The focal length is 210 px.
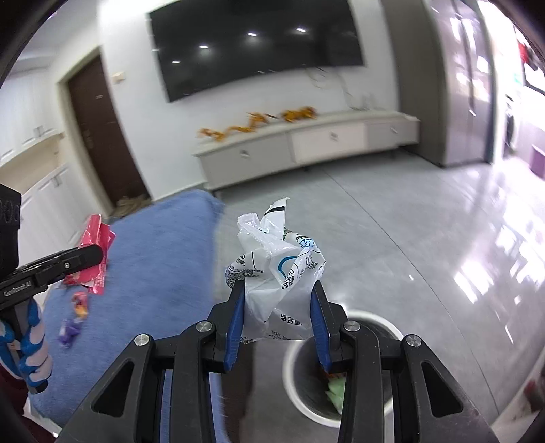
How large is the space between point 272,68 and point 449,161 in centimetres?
157.7

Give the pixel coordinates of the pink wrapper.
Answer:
[93, 231]

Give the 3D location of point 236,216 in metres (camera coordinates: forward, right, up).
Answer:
(1.281, -0.249, 0.092)

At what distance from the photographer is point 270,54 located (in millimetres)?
1092

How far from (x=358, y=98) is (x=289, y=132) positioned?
0.799 m

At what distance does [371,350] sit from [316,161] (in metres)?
1.509

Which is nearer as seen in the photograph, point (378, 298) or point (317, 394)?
point (317, 394)

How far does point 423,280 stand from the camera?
2.169 ft

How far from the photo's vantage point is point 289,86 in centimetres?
131.7

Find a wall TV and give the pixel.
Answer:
(255, 44)

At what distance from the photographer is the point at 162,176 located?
5.098ft

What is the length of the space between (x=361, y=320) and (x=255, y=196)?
1.173 meters

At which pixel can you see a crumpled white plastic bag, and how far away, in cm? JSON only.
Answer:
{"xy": [277, 270], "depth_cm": 10.7}

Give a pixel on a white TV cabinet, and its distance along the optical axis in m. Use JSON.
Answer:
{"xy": [307, 142], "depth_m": 1.344}

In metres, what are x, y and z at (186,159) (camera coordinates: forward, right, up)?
(1.515, -0.728, 0.584)

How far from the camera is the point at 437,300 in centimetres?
57.8

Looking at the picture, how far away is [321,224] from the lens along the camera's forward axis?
1061mm

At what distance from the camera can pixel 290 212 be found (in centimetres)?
119.9

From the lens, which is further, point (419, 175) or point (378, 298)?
point (419, 175)

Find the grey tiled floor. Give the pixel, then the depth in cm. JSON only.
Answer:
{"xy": [408, 238], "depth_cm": 85.0}

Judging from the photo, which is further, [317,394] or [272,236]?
[317,394]

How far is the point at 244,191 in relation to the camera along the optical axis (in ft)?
5.008
